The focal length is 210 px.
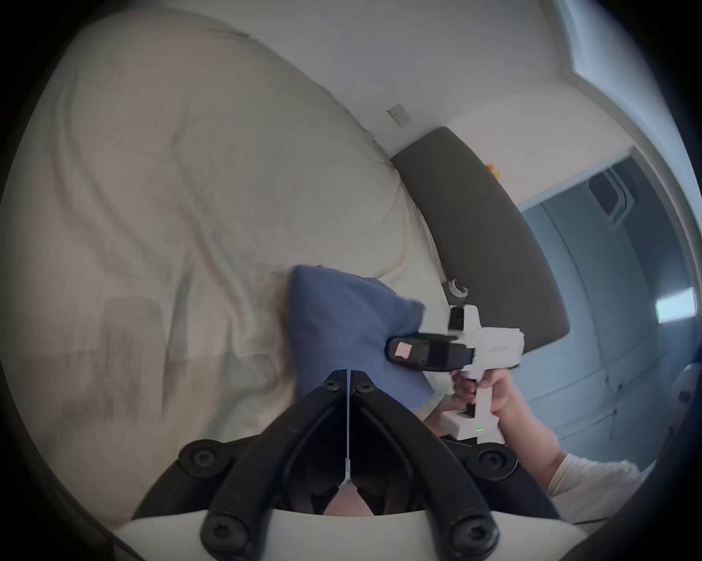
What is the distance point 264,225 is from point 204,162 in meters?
0.093

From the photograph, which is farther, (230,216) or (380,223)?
(380,223)

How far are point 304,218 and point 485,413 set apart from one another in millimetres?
388

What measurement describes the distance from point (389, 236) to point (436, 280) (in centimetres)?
33.1

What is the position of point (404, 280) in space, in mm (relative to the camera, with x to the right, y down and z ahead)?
(114, -2, 439)

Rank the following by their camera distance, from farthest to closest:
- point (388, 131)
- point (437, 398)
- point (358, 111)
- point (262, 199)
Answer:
point (388, 131)
point (358, 111)
point (437, 398)
point (262, 199)

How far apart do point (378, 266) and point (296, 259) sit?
0.587ft

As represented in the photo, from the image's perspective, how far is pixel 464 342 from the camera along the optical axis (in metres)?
0.240

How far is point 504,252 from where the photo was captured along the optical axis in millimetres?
786

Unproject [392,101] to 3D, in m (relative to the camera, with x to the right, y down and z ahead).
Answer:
(0.257, -1.141, 0.980)

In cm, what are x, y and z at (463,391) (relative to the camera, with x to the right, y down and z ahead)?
(17.5, 17.3, 26.6)

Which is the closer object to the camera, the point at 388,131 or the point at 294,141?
the point at 294,141

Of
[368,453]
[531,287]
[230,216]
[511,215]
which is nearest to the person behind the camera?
[368,453]

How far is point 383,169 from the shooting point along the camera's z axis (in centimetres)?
82.1

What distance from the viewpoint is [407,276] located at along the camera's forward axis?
1.516 feet

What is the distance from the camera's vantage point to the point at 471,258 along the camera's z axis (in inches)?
34.86

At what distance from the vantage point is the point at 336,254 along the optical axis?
270 mm

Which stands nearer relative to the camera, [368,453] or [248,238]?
[368,453]

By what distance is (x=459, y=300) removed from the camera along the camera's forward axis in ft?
2.415

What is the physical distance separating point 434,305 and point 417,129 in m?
1.324

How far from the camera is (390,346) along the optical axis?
0.248m

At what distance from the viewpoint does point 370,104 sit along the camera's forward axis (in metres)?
0.989

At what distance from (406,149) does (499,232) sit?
918 mm
